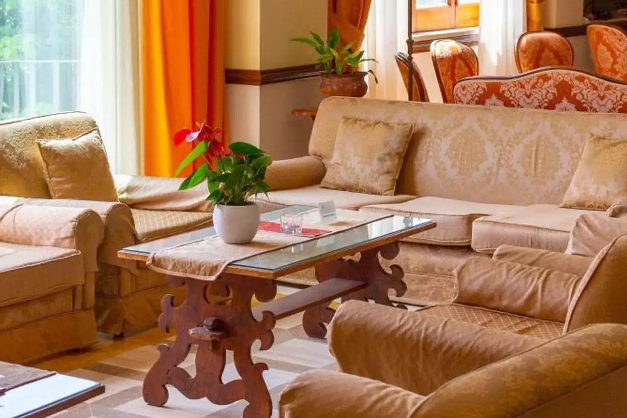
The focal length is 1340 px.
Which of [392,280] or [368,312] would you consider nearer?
[368,312]

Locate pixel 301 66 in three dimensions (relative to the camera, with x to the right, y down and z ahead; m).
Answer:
(-0.06, -0.79, 7.44)

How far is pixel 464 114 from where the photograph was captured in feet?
20.8

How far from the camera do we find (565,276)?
420 cm

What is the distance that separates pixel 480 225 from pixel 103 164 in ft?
5.30

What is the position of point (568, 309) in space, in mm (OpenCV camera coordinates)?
(644, 253, 3496)

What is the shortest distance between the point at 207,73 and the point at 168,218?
1.52 meters

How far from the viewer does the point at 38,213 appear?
515 centimetres

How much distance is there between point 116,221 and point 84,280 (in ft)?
0.96

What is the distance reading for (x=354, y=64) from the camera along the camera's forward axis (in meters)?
7.64

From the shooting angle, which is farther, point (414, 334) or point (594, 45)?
point (594, 45)

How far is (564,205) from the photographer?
5824 mm

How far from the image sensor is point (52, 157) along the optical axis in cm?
555

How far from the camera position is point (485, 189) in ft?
20.5

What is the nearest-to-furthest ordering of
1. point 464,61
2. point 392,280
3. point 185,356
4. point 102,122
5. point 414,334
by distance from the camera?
point 414,334
point 185,356
point 392,280
point 102,122
point 464,61

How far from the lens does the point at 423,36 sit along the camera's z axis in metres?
9.11

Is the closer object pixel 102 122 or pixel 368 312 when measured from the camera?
pixel 368 312

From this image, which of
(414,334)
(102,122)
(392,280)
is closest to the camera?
(414,334)

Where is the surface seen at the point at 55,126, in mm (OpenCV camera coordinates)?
(-1122, -357, 5760)

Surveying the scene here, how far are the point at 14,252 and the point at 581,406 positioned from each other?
3.08 meters

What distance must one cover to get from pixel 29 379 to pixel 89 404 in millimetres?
1138

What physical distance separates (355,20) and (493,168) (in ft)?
6.60

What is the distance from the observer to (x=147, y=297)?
18.0 feet
